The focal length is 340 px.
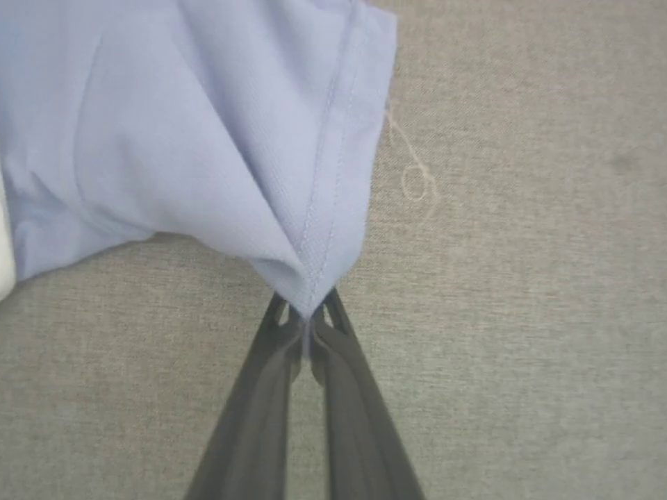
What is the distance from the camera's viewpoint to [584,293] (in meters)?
0.149

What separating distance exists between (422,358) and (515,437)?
0.049 metres

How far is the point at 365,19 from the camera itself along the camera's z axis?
0.400 feet

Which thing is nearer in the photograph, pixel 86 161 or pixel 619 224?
pixel 86 161

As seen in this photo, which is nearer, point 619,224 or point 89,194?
point 89,194

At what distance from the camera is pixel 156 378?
0.391 ft

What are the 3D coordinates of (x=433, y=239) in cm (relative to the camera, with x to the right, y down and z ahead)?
(3.8, -0.4, 13.7)

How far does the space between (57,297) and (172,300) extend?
0.042m

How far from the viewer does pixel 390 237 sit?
134 millimetres

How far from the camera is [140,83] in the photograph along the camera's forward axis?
9.6 centimetres

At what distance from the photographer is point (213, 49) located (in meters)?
0.106

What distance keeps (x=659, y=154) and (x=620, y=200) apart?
0.035m

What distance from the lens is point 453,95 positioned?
149 millimetres

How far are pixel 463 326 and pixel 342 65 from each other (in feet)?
0.342

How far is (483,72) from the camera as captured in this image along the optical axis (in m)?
0.154

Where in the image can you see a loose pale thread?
(416, 181)

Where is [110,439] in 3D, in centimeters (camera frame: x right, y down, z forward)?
(-8.2, 7.0, 11.6)

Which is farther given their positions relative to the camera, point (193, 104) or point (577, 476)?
point (577, 476)
